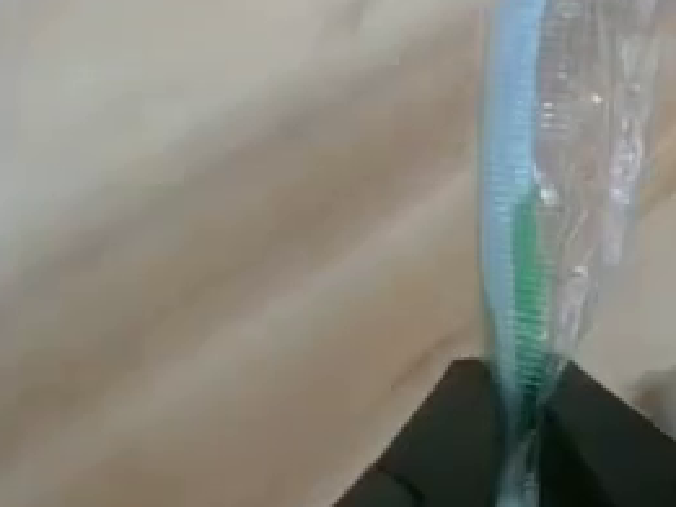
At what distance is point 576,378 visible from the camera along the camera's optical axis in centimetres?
9.5

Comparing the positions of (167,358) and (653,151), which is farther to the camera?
(653,151)

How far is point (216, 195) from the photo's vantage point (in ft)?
0.630

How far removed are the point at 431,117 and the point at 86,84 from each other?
84mm

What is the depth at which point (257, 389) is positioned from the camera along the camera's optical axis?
0.632 feet

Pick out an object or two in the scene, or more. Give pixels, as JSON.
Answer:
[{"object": "green toothbrush", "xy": [568, 81]}]

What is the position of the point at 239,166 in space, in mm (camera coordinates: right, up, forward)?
(-22, 20, 195)

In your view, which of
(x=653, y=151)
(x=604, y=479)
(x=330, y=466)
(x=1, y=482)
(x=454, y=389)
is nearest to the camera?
(x=604, y=479)

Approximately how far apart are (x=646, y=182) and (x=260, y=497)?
0.481 feet

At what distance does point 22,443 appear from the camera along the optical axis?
0.172 m

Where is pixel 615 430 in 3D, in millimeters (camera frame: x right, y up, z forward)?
(27, -17, 80)

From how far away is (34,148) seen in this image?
177mm

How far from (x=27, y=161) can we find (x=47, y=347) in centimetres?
3.8

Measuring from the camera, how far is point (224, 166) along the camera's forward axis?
7.62 inches

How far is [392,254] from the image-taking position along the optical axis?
209mm

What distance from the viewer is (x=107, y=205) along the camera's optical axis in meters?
0.182

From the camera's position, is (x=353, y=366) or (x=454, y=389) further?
(x=353, y=366)
